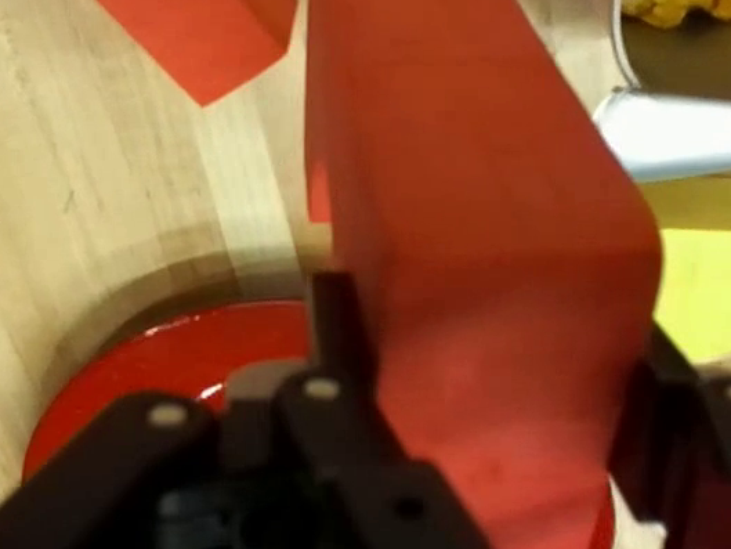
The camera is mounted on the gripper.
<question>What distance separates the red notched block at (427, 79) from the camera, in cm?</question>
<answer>15.9 centimetres</answer>
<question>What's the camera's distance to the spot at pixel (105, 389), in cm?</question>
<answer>41.3 centimetres</answer>
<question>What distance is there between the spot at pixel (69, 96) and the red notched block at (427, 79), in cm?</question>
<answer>24.1 centimetres</answer>
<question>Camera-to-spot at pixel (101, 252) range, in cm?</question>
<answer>40.4 centimetres</answer>
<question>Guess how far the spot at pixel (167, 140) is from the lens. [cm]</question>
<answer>37.3 centimetres</answer>
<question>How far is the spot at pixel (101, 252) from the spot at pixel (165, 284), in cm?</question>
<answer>2.9 centimetres</answer>
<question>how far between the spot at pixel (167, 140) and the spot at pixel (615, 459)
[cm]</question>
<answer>25.9 centimetres</answer>
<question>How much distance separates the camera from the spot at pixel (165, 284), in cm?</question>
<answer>41.1 centimetres</answer>
